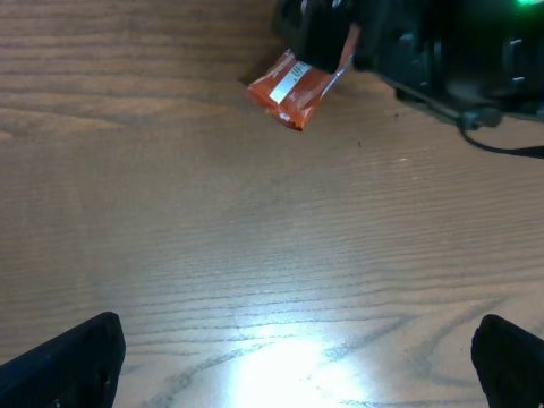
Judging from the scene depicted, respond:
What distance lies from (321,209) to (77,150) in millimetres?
186

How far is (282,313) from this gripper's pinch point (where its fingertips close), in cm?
19.9

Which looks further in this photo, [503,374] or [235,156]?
[235,156]

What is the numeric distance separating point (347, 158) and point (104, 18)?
20.8cm

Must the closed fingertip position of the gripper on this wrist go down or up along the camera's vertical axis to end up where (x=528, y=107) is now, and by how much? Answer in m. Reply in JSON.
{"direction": "up", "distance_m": 0.069}

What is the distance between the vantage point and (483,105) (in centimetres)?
14.2

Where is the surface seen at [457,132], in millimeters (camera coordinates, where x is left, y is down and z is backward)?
(-152, -59, -292)

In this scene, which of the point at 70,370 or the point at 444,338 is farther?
the point at 444,338

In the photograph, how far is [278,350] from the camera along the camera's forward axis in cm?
28.8

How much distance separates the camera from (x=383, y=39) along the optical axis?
14.5cm

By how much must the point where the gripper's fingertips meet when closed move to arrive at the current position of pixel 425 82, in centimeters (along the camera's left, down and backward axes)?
(-6.0, -8.6, -5.7)

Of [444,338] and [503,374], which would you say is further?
[444,338]

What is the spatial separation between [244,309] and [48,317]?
0.143 meters

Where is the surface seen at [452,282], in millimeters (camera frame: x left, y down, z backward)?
(-150, 65, -294)

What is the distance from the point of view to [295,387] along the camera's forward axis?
0.290 metres

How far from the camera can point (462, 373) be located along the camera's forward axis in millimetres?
296

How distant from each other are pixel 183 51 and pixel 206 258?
0.157m

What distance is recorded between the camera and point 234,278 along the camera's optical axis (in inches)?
11.22

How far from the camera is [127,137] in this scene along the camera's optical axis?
279 millimetres

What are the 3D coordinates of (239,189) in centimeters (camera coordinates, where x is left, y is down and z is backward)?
(2.4, -1.1, -28.4)

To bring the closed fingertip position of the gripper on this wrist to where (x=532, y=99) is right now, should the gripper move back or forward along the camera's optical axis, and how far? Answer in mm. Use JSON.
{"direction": "forward", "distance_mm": 27}

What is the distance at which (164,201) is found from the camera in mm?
281

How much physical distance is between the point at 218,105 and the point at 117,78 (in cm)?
7.5

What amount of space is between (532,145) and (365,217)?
15.8 centimetres

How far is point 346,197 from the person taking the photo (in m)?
0.288
